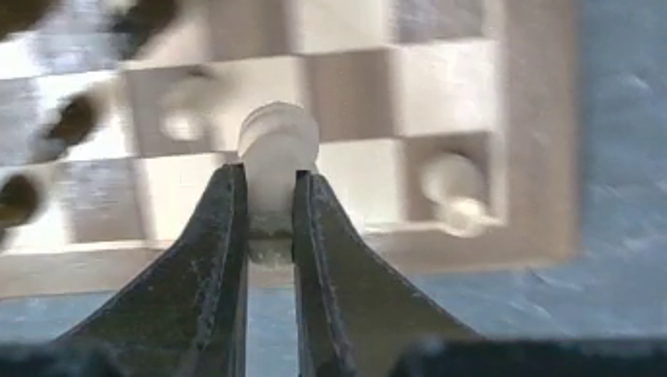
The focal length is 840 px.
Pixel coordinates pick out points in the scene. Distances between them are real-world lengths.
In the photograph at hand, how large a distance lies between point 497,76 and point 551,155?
0.033m

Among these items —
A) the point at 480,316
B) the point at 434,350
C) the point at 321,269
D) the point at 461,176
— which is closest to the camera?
the point at 434,350

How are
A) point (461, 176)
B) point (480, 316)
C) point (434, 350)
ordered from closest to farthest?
point (434, 350)
point (461, 176)
point (480, 316)

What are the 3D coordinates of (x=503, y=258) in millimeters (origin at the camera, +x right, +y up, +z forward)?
(57, -23, 291)

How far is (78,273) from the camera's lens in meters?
0.297

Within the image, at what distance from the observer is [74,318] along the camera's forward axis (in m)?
0.332

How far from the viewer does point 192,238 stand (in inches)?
4.31

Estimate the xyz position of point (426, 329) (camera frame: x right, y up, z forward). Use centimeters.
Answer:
(0.9, -1.3, 8.3)

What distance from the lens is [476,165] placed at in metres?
0.278

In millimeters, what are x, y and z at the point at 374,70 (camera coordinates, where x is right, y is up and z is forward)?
(13, 38, 264)

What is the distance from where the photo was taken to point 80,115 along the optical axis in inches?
10.37

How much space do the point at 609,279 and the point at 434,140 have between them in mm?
98

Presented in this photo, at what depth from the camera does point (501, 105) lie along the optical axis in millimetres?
269

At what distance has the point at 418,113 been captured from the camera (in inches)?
10.62

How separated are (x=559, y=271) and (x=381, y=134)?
96mm

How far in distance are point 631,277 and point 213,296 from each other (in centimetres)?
26.2

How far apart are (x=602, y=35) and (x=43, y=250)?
0.679 feet

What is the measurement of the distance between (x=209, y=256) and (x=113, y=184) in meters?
0.189

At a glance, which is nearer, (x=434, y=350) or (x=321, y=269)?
(x=434, y=350)

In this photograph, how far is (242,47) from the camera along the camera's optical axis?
26.1 centimetres

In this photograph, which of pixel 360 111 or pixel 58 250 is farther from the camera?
pixel 58 250

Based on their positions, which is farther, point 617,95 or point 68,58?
point 617,95

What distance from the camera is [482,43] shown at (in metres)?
0.260
